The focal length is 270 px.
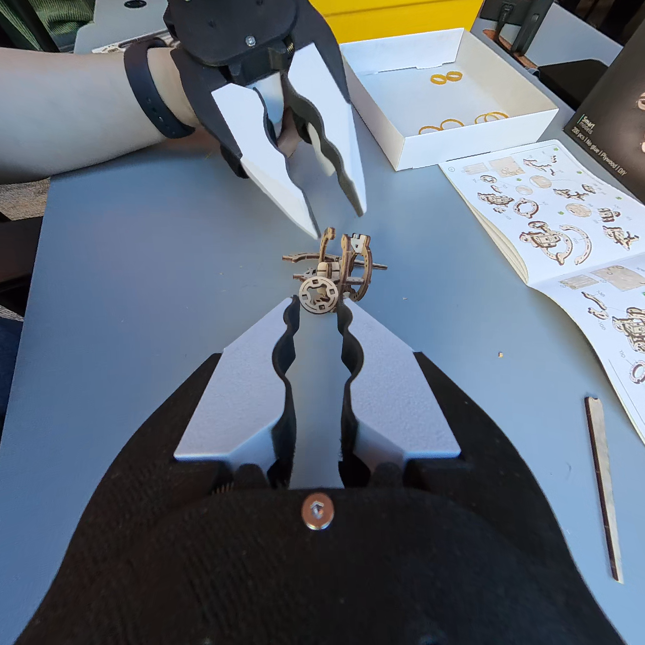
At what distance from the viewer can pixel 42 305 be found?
20.4 centimetres

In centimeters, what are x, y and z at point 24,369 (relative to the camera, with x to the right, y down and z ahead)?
(-20.2, 3.2, 18.4)

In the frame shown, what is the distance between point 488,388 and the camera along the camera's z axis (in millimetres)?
184

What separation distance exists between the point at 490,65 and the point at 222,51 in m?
0.342

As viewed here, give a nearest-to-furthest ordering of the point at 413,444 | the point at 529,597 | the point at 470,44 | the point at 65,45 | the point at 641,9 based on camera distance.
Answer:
the point at 529,597 → the point at 413,444 → the point at 470,44 → the point at 65,45 → the point at 641,9

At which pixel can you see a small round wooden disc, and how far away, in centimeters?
(318, 296), 15.8 centimeters

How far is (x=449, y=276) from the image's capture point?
0.730 ft

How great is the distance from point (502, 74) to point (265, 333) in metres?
0.423

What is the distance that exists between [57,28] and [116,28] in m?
0.511

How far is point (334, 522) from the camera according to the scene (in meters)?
0.049

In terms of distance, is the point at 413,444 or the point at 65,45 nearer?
the point at 413,444

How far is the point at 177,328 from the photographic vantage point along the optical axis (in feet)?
0.653

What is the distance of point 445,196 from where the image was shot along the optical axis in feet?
0.857

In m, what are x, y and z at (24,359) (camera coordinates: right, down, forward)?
(-0.205, 0.026, 0.186)

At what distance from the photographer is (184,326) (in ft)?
0.655

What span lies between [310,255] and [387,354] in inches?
4.97

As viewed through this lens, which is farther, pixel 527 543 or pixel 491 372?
pixel 491 372

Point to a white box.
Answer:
(516,115)

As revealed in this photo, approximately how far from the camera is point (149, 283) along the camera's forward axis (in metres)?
0.215
